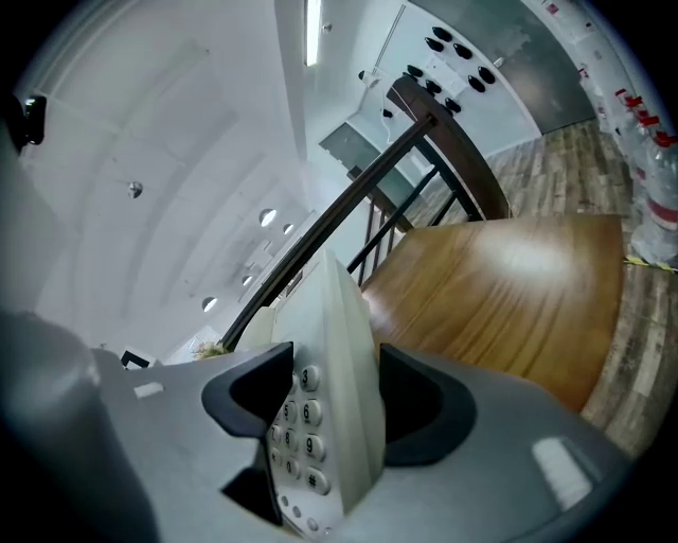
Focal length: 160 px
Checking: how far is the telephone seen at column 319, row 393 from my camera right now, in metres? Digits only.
0.07
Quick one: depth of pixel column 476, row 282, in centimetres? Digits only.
27
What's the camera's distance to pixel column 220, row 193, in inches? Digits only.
136
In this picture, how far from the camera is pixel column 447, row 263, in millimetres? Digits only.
387
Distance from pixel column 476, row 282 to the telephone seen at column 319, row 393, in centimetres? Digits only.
37
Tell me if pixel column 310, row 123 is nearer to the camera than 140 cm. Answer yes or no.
No
